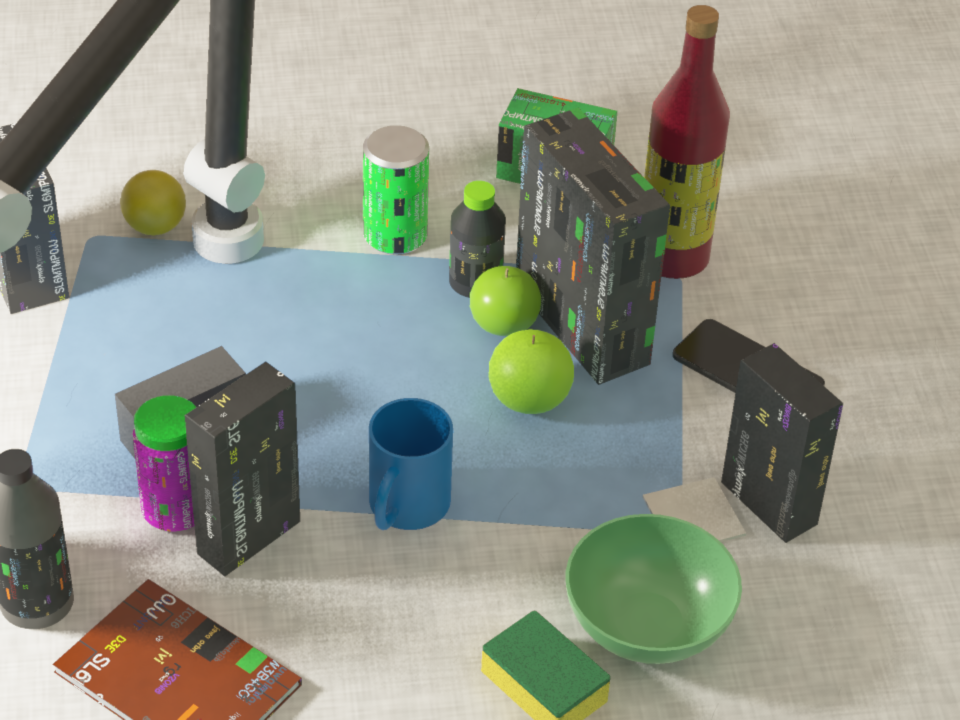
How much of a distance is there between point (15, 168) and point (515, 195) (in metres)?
0.680

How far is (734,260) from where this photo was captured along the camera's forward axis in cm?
229.1

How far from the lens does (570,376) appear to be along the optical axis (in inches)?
82.53

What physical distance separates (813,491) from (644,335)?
0.249 metres

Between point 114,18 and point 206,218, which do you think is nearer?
point 114,18

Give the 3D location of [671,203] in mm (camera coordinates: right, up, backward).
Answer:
(189, 154, -2199)

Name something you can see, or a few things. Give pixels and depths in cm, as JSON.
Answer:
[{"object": "box", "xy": [591, 243], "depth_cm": 206.4}, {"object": "bottle", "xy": [475, 237], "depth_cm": 218.0}]

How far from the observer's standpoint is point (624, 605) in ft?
6.428

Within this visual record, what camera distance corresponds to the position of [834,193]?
2.371 m

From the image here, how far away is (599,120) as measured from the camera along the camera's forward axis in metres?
2.326

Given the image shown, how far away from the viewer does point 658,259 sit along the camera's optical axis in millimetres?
2076

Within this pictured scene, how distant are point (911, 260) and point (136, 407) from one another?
81.7cm

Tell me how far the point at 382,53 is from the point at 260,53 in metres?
0.137

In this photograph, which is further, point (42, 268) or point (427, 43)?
point (427, 43)

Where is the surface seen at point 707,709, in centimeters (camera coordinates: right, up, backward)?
(19.2, -29.6, -188.8)

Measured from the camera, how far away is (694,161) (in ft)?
7.083

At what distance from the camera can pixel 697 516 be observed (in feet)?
6.680

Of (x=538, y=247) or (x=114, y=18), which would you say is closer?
(x=114, y=18)
